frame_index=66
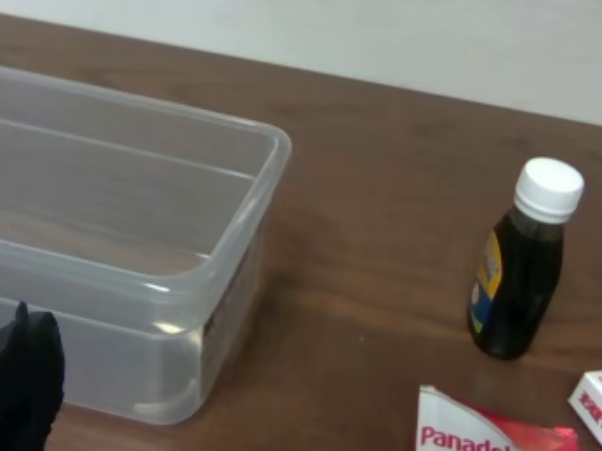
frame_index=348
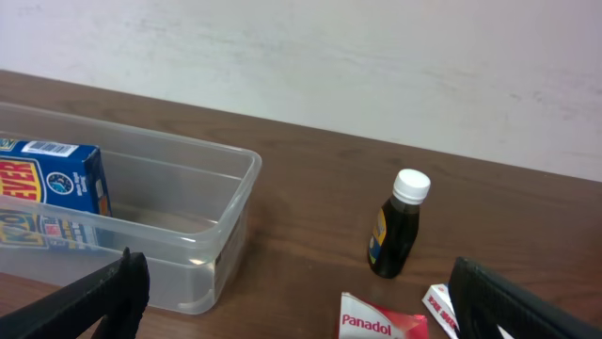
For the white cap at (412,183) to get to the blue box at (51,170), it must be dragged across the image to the left.
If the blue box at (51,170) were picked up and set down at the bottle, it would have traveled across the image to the right.
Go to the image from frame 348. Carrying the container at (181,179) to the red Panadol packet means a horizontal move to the right in the frame.
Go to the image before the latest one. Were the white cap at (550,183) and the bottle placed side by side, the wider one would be the bottle.
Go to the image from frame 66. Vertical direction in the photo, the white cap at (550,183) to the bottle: down.
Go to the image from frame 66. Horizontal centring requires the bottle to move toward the left.
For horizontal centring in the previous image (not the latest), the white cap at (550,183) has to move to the left.
